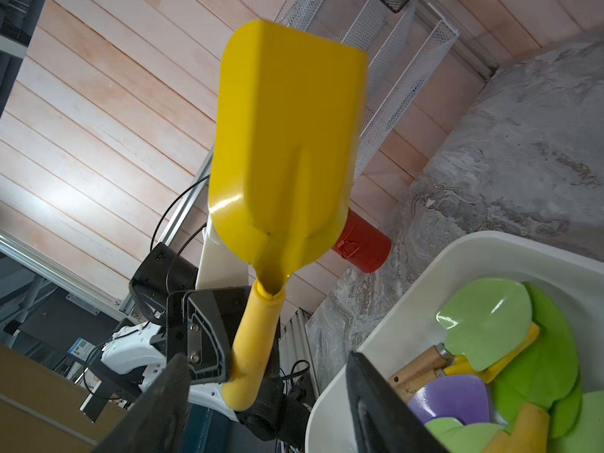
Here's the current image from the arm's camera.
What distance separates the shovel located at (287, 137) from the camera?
3.7 inches
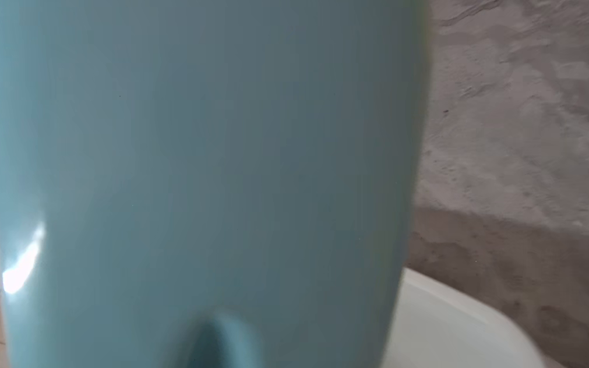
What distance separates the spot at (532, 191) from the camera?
12.1 inches
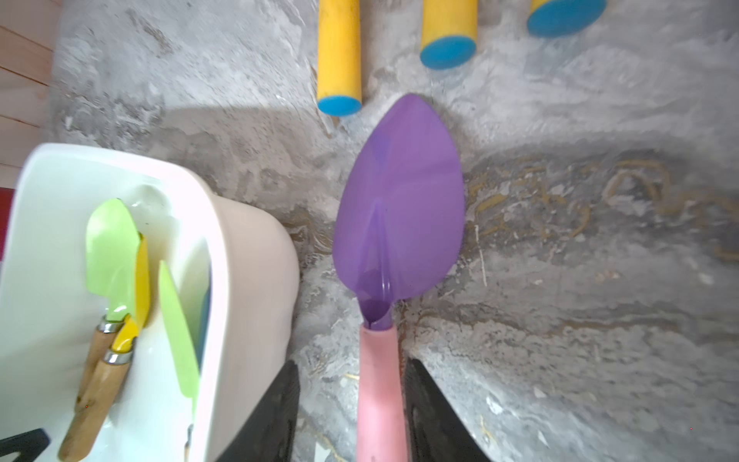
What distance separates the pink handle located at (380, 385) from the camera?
4.4 inches
